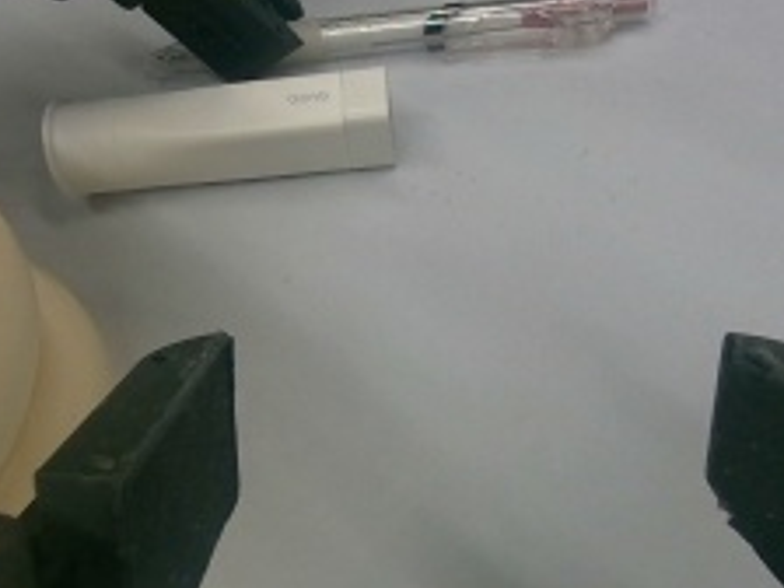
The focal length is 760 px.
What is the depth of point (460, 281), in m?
0.18
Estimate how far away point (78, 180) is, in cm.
19.7
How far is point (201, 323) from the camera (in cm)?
18.6
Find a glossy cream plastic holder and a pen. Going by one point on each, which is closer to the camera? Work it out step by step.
Glossy cream plastic holder: at (295, 124), depth ≈ 19.0 cm
Pen: at (551, 19), depth ≈ 21.5 cm
Depths: 19.0 < 21.5
Closer to the camera: glossy cream plastic holder
